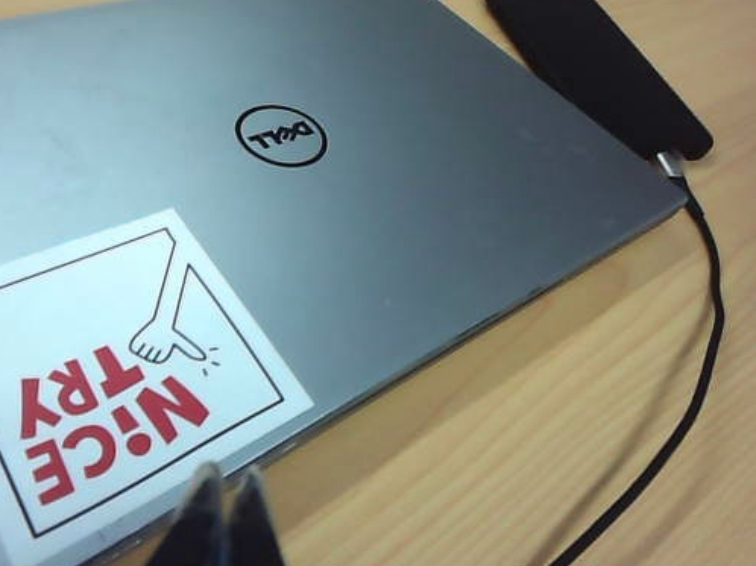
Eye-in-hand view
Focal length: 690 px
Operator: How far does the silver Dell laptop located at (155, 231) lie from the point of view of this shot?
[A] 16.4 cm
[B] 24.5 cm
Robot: [B]
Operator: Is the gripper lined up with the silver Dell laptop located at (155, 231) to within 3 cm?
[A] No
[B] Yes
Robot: [A]
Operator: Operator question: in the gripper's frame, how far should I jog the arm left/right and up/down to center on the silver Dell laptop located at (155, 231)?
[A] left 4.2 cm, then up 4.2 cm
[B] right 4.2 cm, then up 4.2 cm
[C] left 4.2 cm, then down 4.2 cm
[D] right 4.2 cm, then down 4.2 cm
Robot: [C]
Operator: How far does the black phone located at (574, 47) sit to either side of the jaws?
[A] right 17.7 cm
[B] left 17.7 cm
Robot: [A]
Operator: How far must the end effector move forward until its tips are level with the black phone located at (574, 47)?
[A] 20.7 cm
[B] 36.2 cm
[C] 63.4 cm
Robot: [B]
